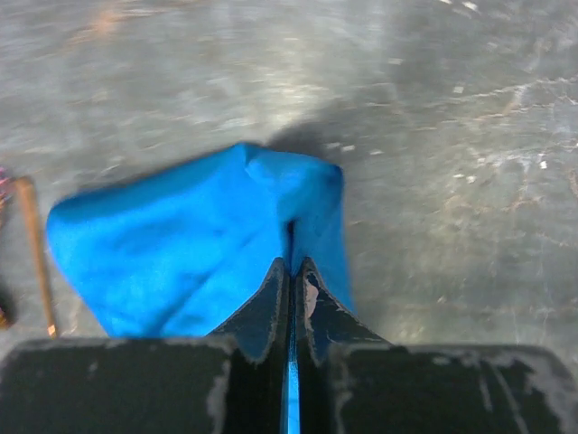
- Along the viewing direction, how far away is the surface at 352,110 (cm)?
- The surface at 352,110 sits about 18.5 cm away.
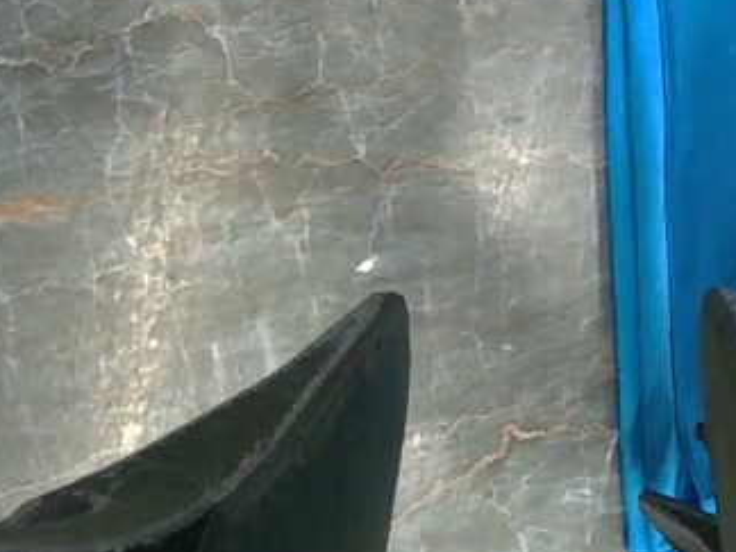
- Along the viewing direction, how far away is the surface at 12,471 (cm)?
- The surface at 12,471 sits about 25.0 cm away.
